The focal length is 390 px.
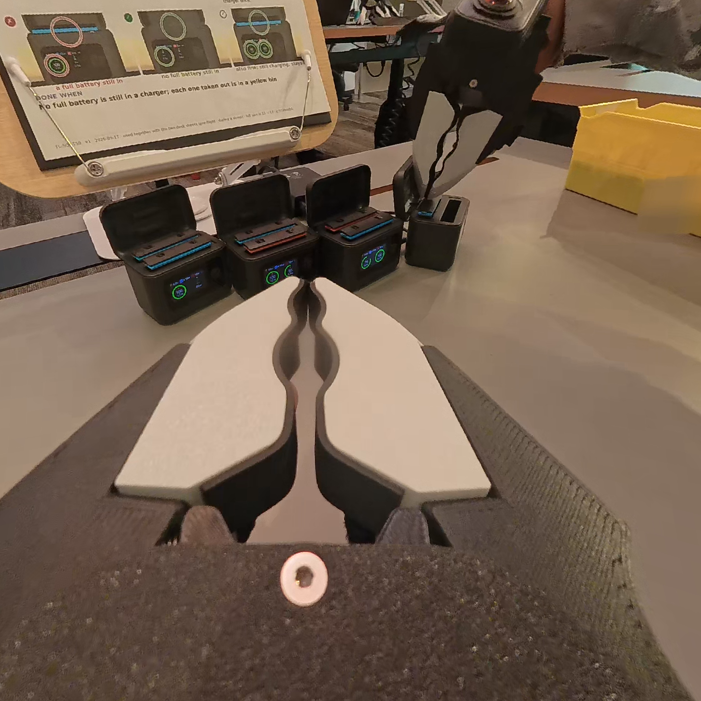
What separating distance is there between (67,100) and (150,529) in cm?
37.1

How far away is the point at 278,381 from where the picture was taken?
0.275ft

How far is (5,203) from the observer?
205.0cm

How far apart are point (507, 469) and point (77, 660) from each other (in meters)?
0.07

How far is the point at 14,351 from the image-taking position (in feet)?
0.91

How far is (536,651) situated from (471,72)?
0.35 metres

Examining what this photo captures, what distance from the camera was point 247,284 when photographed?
0.31m

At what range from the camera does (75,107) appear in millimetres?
275

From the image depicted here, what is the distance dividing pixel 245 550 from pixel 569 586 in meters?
0.04

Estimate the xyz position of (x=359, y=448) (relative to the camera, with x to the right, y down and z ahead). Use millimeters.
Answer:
(1, 17, 73)

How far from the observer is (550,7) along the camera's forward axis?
0.929 feet

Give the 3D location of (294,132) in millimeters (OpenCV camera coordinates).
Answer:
(-59, -226, 372)

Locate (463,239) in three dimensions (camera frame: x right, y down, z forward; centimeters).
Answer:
(12.3, -12.9, 44.0)

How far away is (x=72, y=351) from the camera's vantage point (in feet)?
0.92

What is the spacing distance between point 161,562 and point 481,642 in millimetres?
39

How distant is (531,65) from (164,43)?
30.2cm

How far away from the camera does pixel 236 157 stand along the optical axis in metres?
0.35

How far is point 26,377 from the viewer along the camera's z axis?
0.853ft
